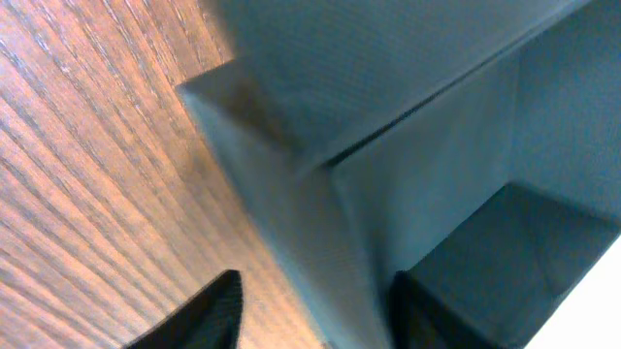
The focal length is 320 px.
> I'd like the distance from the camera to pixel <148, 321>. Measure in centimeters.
13.0 cm
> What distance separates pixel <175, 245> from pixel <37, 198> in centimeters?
4.7 cm
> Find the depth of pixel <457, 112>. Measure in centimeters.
18.3 cm
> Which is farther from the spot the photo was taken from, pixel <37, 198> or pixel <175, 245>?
Pixel <175, 245>
